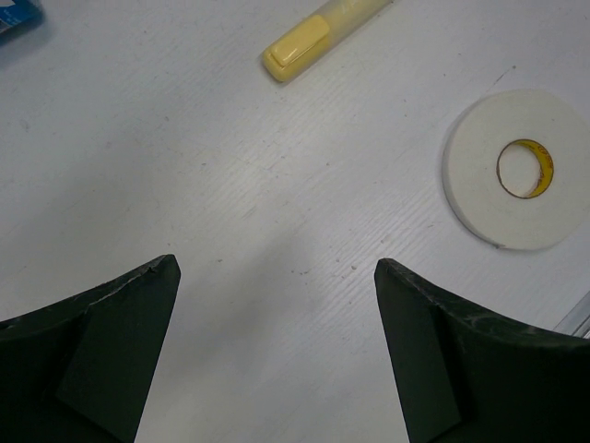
Which way would a fan aimed from the yellow highlighter at 338,17 at the white tape roll at 529,117 push the air, right or left as seen by the camera?

right

If grasping right here misses the white tape roll at 529,117, was the gripper too far to the right or left in the camera view?

left

